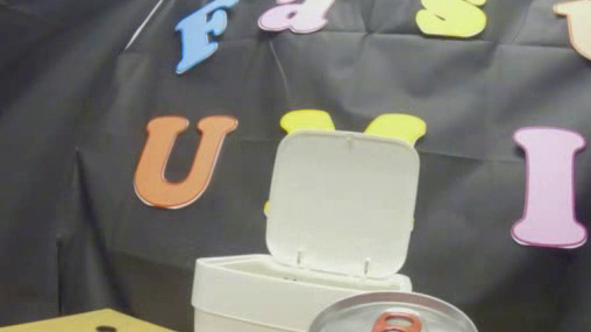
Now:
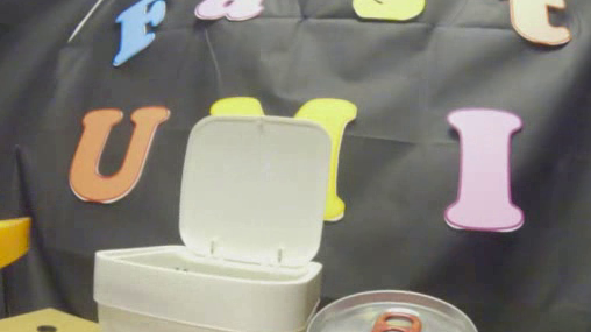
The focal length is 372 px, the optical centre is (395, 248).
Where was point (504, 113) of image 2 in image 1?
[567, 132]
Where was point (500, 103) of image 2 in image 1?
[563, 121]
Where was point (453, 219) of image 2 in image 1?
[519, 235]
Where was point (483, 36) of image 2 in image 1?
[544, 54]
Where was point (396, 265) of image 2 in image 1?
[464, 277]
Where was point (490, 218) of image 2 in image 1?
[555, 235]
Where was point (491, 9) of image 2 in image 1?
[550, 27]
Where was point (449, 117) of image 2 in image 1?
[515, 135]
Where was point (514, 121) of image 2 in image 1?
[578, 140]
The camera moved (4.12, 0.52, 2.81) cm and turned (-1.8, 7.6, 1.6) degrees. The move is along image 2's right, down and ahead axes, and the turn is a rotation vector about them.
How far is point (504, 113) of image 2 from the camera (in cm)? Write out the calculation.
Match in image 1: (567, 132)
Lens distortion: too large to triangulate
Depth by eye ≈ 75.0 cm
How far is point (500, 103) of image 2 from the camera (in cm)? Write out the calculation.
Match in image 1: (563, 121)
Lens distortion: too large to triangulate
Depth by eye ≈ 75.4 cm
